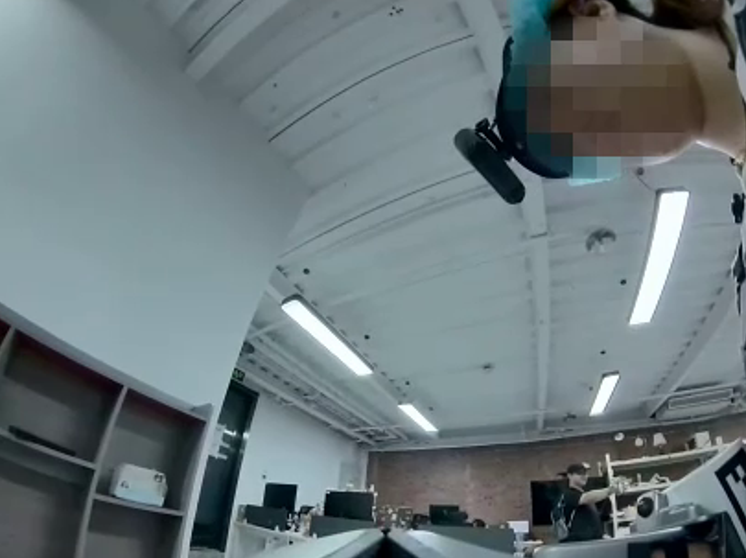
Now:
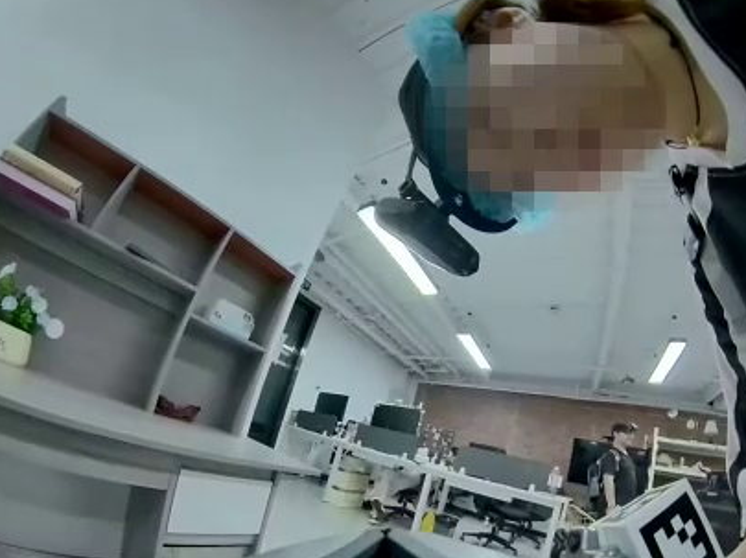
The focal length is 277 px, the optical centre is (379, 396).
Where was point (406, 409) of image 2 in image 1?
[358, 494]
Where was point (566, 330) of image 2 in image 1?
[502, 383]
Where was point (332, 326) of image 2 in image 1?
[272, 410]
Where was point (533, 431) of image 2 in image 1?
[489, 482]
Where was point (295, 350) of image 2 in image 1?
[237, 435]
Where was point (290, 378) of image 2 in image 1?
[234, 466]
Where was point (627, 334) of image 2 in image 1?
[560, 376]
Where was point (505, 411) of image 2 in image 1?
[458, 468]
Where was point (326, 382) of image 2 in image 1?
[273, 469]
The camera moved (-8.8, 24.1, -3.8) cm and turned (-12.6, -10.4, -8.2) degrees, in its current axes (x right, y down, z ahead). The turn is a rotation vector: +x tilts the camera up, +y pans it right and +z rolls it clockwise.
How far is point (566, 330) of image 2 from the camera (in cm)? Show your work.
Same point in image 1: (502, 383)
Lens distortion: too large to triangulate
Depth by eye ≈ 327.5 cm
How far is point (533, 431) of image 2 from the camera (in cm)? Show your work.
Same point in image 1: (489, 482)
Lens distortion: too large to triangulate
Depth by eye ≈ 443.0 cm
